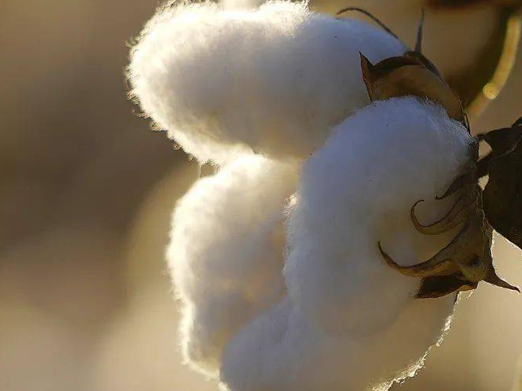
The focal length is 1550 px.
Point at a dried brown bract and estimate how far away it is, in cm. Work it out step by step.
Pixel: (461, 248)
Opposite edges: (442, 295), (477, 144)
Span in pixels = √((477 - 442)² + (295 - 144)²) = 155 px
Physical span ≈ 2.4 cm
Distance from the camera = focal length × physical span / span in pixels = 1550 × 2.4 / 155 = 24.0 cm
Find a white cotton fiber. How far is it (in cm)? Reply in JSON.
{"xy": [348, 268], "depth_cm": 23.5}
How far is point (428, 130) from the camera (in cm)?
23.8
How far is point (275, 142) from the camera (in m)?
0.248
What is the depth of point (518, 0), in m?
0.299
